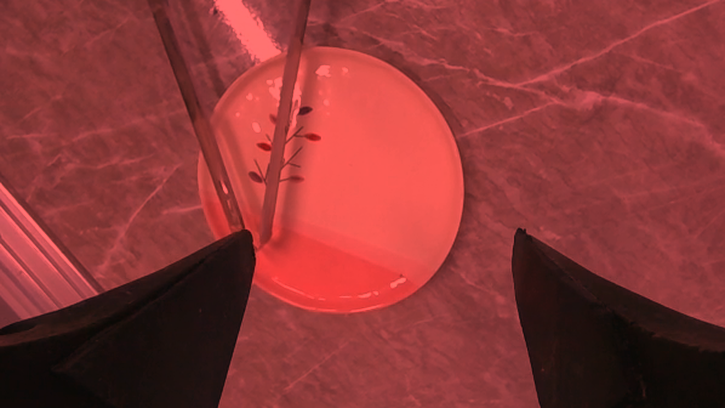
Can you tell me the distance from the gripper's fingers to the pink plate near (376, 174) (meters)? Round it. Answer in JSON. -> {"answer_m": 0.21}
